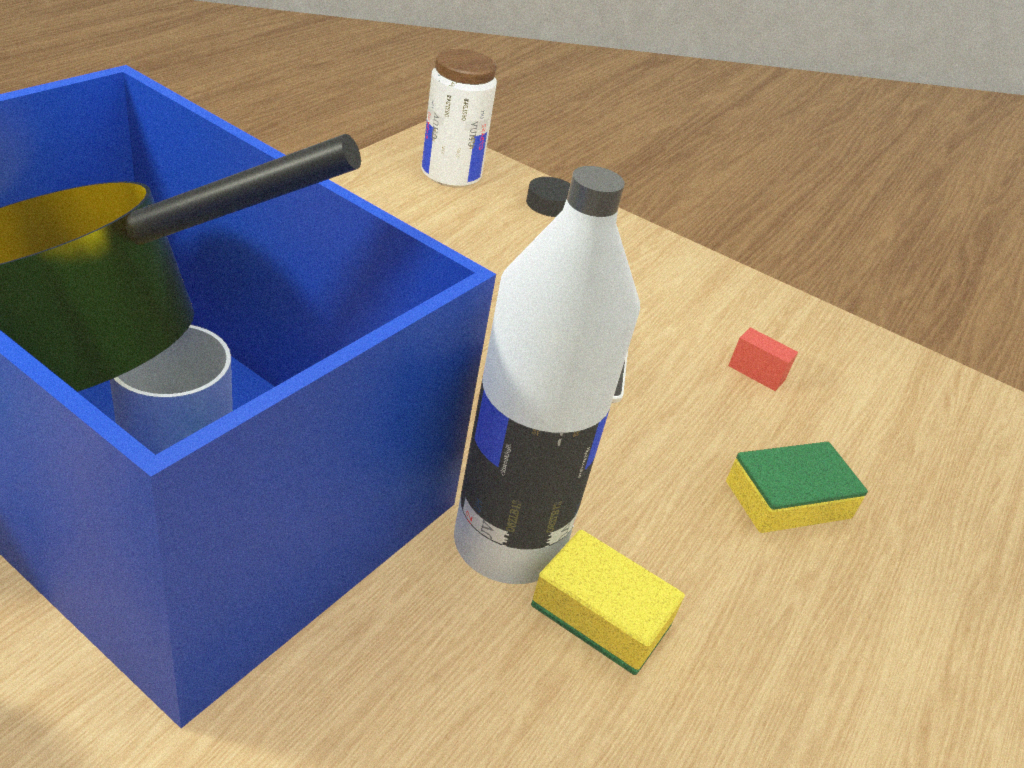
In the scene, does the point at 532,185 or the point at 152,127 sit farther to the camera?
the point at 532,185

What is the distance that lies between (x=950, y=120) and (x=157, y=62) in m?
2.87

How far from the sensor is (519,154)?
2.75m

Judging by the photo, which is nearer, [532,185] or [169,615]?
[169,615]

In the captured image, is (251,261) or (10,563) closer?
(10,563)

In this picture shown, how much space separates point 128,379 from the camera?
70.5 centimetres

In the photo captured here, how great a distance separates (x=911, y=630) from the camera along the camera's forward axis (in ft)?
2.35

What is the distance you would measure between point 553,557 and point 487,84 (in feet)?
1.99

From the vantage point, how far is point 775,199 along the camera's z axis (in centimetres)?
280.1

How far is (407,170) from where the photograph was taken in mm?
1149

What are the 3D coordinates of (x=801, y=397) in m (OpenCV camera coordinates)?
(0.287, 0.013, 0.924)

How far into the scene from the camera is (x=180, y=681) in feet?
1.76

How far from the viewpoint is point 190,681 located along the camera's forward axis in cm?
54.5

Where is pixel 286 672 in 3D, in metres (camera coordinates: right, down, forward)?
(-0.146, 0.187, 0.604)

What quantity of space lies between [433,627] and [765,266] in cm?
203.1

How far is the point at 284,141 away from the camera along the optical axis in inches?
101.37

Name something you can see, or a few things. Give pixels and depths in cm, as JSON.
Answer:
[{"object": "jar", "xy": [458, 117], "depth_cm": 107.1}, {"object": "cap", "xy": [547, 195], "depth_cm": 111.2}]

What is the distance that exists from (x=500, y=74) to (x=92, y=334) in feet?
9.18
